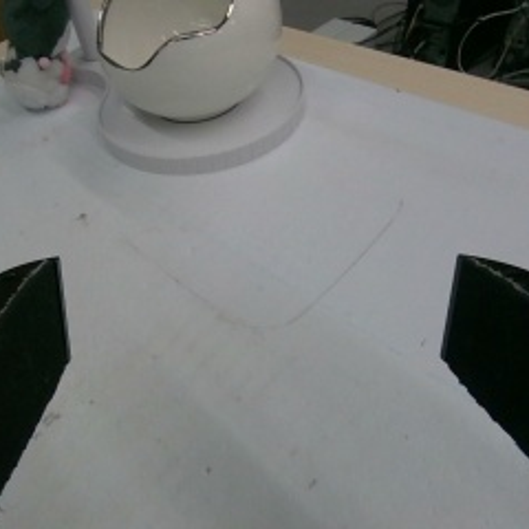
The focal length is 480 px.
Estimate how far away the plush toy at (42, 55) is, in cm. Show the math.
Physical size ≈ 4.7 cm
Edge pixels: (9, 55), (67, 55)
Size in pixels = 67 - 9 = 58 px
Distance = focal length · physical size / size in pixels = 480 · 4.7 / 58 = 38.9 cm
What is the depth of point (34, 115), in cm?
43.5
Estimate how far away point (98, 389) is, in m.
0.242
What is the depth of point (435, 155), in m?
0.318
